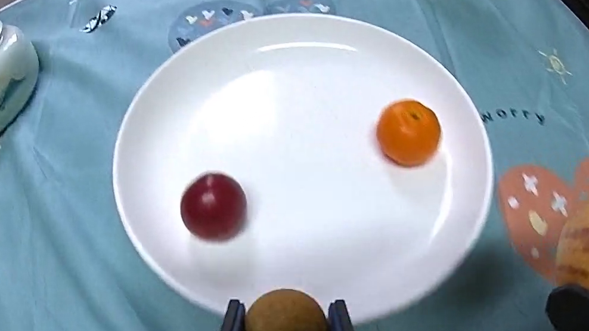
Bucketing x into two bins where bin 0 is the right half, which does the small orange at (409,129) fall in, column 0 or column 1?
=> Column 0
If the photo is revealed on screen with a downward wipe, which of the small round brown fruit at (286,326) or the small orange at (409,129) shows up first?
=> The small orange
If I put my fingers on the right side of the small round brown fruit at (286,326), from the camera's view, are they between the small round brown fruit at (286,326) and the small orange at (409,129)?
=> Yes
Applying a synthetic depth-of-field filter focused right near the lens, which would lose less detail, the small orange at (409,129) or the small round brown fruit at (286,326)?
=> The small round brown fruit
